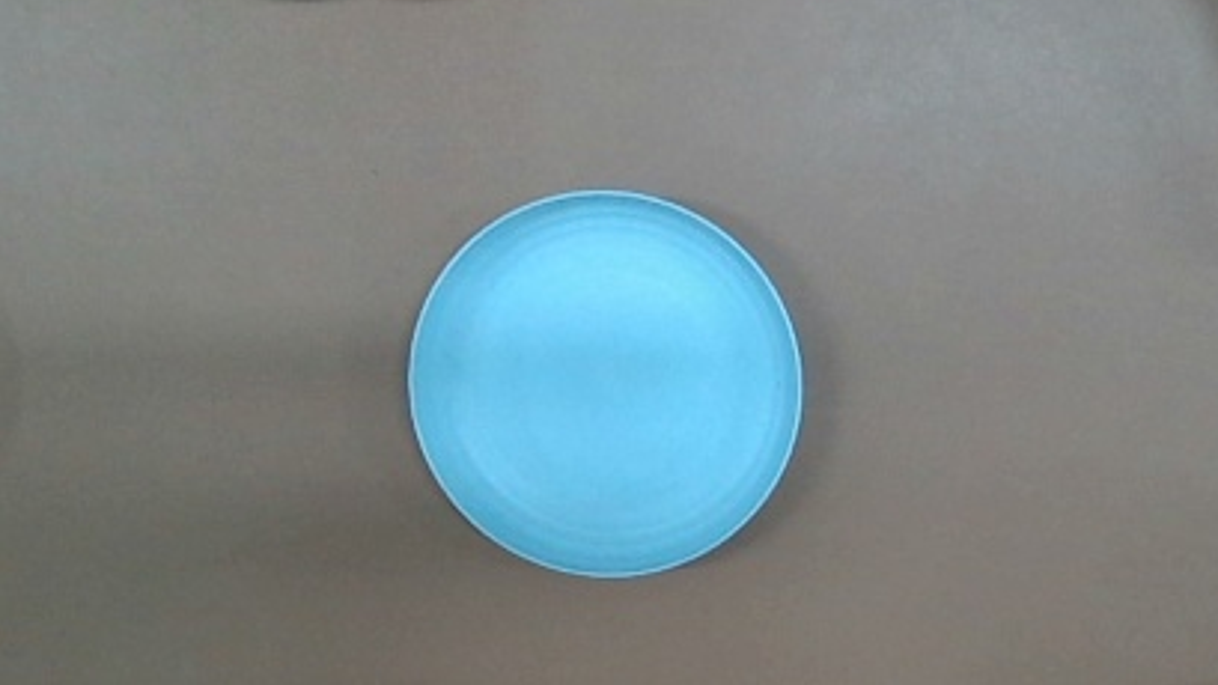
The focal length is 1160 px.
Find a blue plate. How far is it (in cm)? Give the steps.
Pixel: (609, 364)
Opposite edges: (409, 384), (799, 384)
Size in pixels = 799 − 409 = 390 px
True size ≈ 20.0 cm
Distance from the camera = focal length × true size / size in pixels = 1160 × 20.0 / 390 = 59.5 cm
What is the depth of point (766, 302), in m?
0.588
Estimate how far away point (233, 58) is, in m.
0.578
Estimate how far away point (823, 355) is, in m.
0.602
